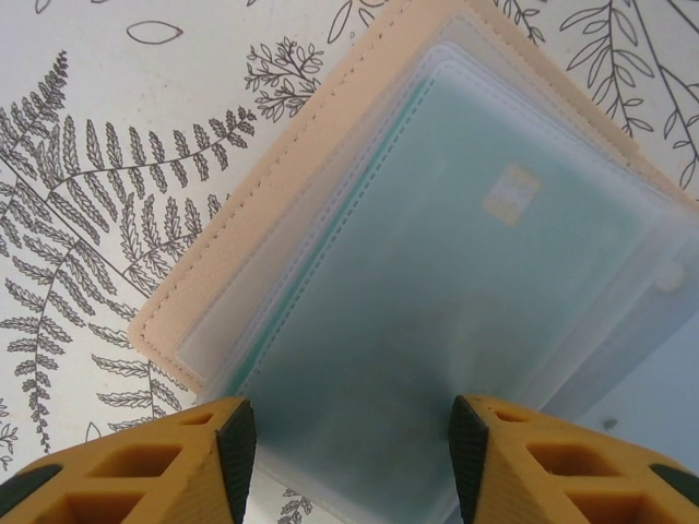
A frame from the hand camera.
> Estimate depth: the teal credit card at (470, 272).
4in
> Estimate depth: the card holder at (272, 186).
4in
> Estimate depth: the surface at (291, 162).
4in
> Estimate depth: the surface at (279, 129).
4in
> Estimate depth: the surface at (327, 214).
4in
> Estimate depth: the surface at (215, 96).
4in
